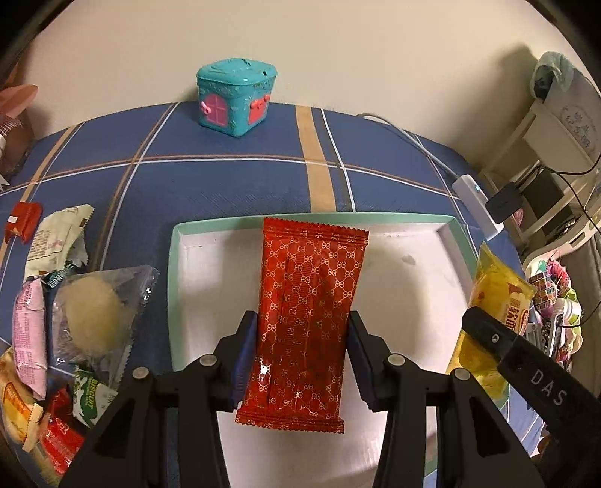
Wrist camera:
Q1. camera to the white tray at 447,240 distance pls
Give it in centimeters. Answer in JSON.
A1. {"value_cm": 24.1}

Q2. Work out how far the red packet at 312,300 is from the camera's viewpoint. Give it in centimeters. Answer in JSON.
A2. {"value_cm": 10.8}

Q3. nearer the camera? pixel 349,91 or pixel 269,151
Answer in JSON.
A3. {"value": "pixel 269,151"}

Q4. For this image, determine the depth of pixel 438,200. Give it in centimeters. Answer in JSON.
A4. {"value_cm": 28.5}

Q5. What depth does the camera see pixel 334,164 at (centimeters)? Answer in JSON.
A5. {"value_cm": 25.5}

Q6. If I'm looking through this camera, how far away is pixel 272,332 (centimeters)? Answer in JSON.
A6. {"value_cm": 10.4}

